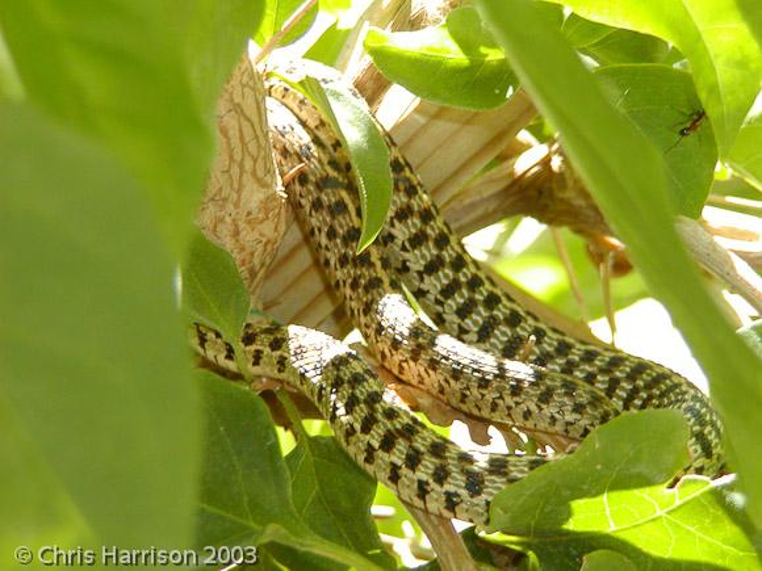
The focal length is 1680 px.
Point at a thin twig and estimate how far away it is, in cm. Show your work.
Position in the image: (569, 272)
Endpoints: (552, 226), (586, 322)
Span in the image = √((586 - 552)² + (322 - 226)²) = 102 px
Physical span ≈ 5.3 cm
Distance from the camera = focal length · physical span / span in the image = 1680 · 5.3 / 102 = 87.3 cm
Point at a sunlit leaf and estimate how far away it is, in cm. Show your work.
Position in the image: (668, 126)
Endpoints: (633, 66), (706, 198)
Span in the image = √((706 - 633)² + (198 - 66)²) = 151 px
Physical span ≈ 6.2 cm
Distance from the camera = focal length · physical span / span in the image = 1680 · 6.2 / 151 = 69.0 cm
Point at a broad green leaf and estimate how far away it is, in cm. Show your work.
Position in the image: (595, 470)
Endpoints: (488, 528), (685, 425)
Span in the image = √((685 - 488)² + (528 - 425)²) = 222 px
Physical span ≈ 7.5 cm
Distance from the camera = focal length · physical span / span in the image = 1680 · 7.5 / 222 = 56.8 cm
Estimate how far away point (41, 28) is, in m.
0.355
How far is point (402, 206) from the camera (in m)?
0.852
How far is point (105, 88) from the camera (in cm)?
35.0
